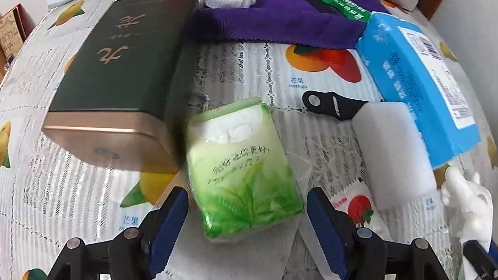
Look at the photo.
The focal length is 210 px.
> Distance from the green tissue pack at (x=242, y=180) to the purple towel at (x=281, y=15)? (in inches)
~5.8 inches
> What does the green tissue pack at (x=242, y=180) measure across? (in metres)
~0.054 metres
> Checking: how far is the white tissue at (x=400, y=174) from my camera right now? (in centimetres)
~11.7 centimetres
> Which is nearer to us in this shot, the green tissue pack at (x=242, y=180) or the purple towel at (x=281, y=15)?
the green tissue pack
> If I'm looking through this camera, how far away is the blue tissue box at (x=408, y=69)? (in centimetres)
~14.0 centimetres
